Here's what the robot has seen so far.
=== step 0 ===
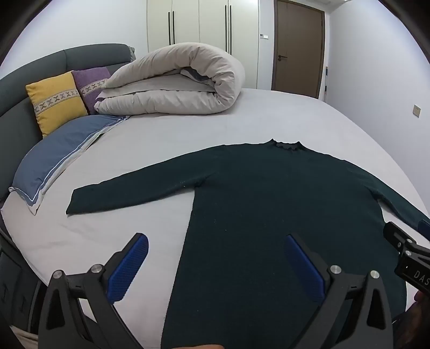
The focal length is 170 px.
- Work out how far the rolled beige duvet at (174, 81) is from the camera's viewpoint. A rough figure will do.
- 67 centimeters
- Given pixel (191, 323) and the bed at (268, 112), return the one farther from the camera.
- The bed at (268, 112)
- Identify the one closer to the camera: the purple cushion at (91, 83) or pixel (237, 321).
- Pixel (237, 321)
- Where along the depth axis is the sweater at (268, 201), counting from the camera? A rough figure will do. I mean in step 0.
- 31 centimeters
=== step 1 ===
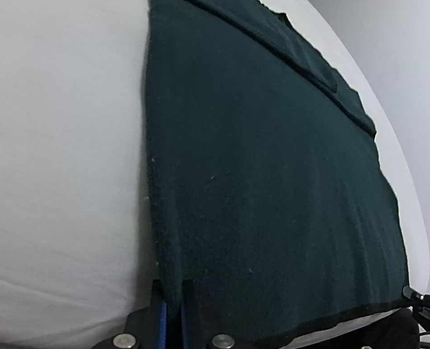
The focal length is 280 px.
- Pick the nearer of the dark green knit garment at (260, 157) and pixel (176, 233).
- Pixel (176, 233)
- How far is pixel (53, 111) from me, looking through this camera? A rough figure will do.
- 12 centimeters
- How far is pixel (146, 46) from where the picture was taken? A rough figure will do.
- 19 centimeters
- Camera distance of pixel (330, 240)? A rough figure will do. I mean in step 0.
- 24 centimeters
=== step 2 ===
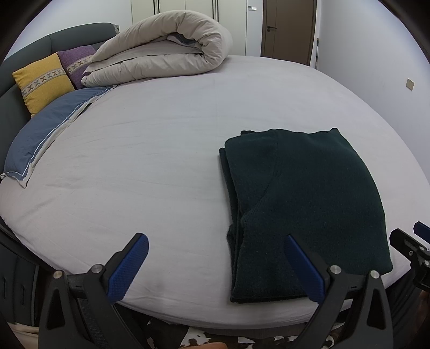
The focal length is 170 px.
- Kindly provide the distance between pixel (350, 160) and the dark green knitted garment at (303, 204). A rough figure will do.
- 13 centimeters
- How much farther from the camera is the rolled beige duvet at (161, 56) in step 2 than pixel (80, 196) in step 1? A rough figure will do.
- 45 centimeters
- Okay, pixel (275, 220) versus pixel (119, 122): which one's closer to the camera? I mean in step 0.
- Pixel (275, 220)
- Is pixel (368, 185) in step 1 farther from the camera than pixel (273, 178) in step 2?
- Yep
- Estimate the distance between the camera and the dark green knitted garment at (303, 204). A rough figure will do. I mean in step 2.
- 18 centimeters
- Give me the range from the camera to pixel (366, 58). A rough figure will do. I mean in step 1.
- 179 centimeters
